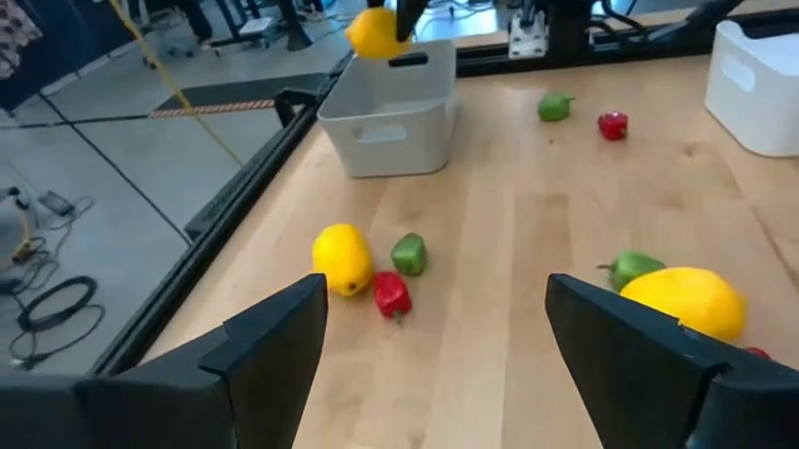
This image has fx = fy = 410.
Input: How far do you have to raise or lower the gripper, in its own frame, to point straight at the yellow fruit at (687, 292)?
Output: Shift 6.1 cm down.
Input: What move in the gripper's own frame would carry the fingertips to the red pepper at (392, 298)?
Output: Move 1.9 cm left, 10.2 cm down and 17.9 cm forward.
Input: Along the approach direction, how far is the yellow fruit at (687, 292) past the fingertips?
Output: Roughly 11.6 cm ahead of the tips.
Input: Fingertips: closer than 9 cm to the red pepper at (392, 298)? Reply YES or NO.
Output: NO
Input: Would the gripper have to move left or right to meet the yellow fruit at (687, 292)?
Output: Hmm, right.
